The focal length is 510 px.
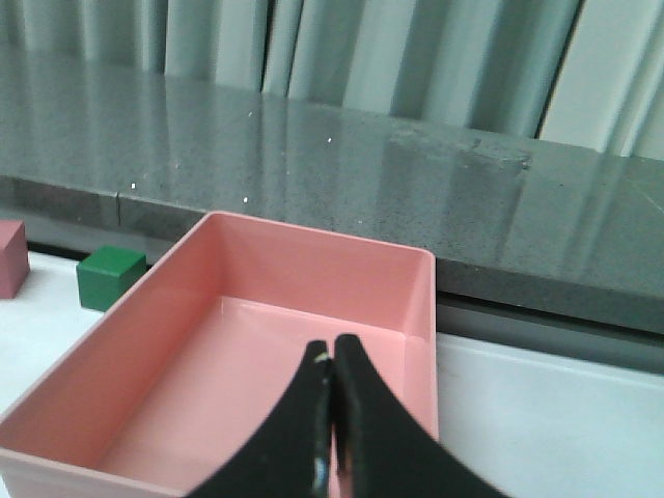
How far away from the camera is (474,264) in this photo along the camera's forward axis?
51.7cm

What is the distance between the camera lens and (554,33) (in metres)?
0.93

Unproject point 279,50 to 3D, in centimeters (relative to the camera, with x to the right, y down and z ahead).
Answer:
(-11.2, -37.4, 101.4)

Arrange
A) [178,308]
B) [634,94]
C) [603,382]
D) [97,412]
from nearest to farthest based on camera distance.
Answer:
[97,412] < [178,308] < [603,382] < [634,94]

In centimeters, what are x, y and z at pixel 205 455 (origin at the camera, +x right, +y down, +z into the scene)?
(-9.7, 16.2, 38.0)

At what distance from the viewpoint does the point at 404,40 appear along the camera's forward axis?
0.97m

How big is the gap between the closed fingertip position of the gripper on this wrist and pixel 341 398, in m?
0.03

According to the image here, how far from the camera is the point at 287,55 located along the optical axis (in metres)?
1.02

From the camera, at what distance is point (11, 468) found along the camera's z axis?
0.27 m

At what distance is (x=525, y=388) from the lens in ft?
1.62

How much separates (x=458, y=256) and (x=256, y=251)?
211mm

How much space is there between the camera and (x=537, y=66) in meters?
0.96

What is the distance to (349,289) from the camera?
538mm

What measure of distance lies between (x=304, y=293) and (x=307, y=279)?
1.7 cm

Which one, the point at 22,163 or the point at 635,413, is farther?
the point at 22,163

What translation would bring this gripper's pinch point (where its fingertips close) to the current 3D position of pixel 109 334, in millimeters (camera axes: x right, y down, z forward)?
(-165, 38, 253)

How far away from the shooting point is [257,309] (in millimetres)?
554

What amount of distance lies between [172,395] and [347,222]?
0.26 metres

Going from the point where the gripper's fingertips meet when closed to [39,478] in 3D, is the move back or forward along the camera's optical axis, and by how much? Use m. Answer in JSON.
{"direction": "forward", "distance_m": 0.149}

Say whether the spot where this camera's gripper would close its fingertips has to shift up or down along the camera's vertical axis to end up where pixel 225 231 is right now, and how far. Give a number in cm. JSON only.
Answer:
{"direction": "up", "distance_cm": 3.9}

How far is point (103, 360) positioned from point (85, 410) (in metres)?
0.03

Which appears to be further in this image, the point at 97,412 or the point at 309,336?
the point at 309,336

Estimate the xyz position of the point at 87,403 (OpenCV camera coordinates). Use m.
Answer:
(-0.171, 0.113, 0.352)

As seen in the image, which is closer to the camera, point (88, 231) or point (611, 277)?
point (611, 277)

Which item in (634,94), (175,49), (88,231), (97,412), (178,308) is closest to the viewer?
(97,412)

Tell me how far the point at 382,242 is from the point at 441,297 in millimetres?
96

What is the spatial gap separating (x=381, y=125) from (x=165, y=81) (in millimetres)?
457
